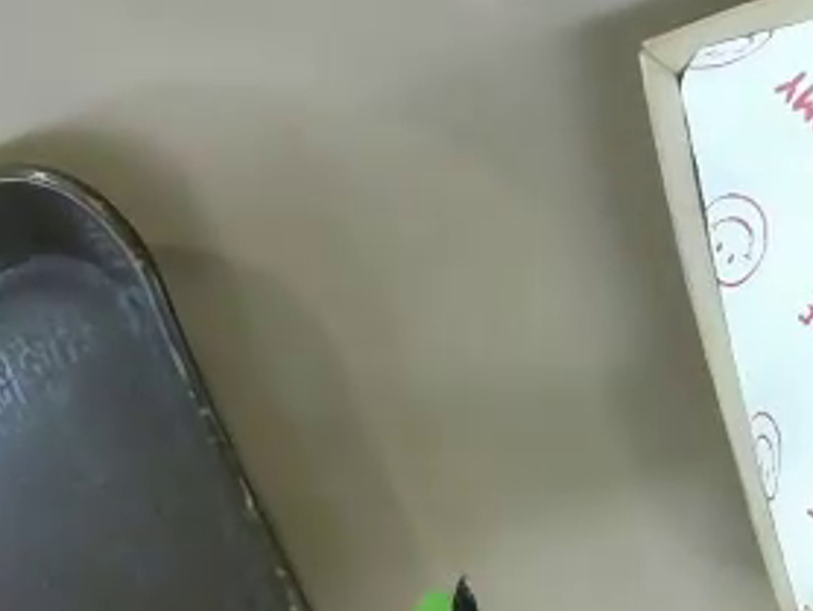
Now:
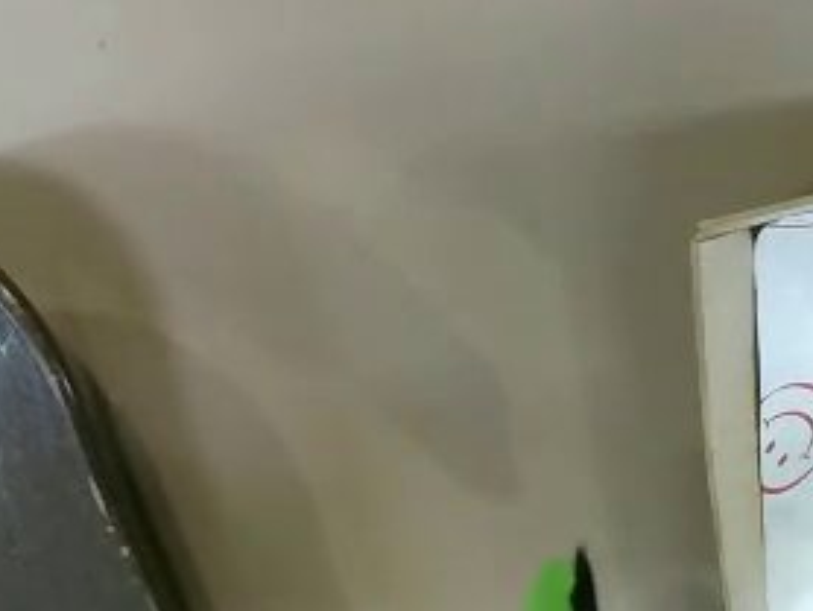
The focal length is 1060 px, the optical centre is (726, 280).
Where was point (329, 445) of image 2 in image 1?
[366, 322]
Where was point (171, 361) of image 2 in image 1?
[227, 273]
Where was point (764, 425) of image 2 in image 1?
[711, 228]
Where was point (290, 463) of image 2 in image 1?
[335, 345]
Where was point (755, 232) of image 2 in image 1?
[680, 74]
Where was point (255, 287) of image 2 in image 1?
[296, 196]
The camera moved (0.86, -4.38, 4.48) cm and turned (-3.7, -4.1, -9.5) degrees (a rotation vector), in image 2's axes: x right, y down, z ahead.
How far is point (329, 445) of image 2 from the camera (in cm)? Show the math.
Same point in image 1: (366, 322)
Lens distortion: too large to triangulate
Depth by eye ≈ 16.8 cm
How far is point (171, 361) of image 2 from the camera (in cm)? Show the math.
Same point in image 1: (227, 273)
Lens distortion: too large to triangulate
Depth by eye ≈ 16.2 cm
